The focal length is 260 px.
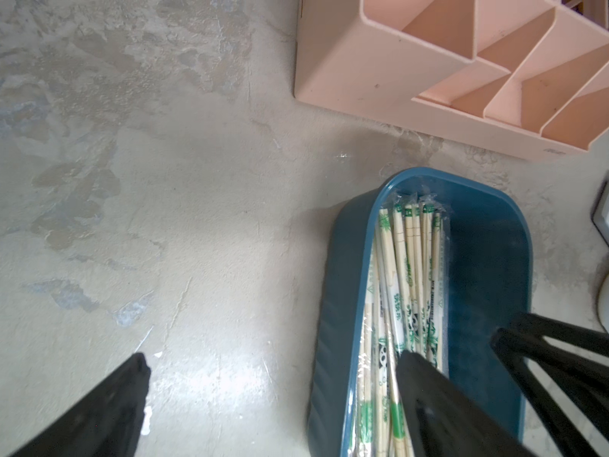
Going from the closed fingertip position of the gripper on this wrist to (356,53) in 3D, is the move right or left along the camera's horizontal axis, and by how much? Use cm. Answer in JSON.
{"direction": "right", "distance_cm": 4.0}

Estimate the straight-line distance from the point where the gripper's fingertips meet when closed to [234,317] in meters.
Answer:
0.109

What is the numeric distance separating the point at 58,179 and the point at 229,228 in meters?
0.114

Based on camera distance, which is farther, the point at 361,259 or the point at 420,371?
the point at 361,259

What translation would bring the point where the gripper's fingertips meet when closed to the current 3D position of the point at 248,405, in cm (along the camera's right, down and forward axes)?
(-3.4, 8.0, 10.1)

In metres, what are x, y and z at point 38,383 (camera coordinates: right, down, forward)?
(-0.165, 0.090, 0.143)

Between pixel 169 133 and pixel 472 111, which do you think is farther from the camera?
pixel 472 111

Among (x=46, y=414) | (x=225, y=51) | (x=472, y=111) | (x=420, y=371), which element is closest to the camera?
(x=420, y=371)

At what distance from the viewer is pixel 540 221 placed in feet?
1.134

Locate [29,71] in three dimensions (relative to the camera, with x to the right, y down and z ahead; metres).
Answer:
(-0.176, -0.094, 0.142)

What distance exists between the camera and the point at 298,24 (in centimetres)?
21.7

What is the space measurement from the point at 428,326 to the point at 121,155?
0.914 ft

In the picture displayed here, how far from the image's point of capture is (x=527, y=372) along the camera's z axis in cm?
17.2

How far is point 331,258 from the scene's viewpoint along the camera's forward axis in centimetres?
21.8

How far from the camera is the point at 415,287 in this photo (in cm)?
23.8

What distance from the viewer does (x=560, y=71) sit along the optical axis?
0.829 feet

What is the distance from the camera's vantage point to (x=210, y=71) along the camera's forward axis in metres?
0.189

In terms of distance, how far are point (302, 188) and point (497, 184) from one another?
241 mm

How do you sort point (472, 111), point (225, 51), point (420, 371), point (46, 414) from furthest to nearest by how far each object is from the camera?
point (472, 111) > point (225, 51) > point (46, 414) > point (420, 371)

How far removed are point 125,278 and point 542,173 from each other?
465 millimetres

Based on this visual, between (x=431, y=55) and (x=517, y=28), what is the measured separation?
4.66 inches

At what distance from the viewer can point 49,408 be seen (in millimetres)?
145

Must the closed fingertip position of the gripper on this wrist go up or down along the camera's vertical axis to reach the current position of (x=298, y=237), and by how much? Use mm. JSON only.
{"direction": "up", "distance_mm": 41}

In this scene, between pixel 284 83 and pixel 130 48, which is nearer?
pixel 130 48

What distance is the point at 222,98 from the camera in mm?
192

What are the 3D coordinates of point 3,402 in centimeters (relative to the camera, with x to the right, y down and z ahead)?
(-18.0, 9.8, 13.6)

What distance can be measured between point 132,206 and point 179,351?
0.334 ft
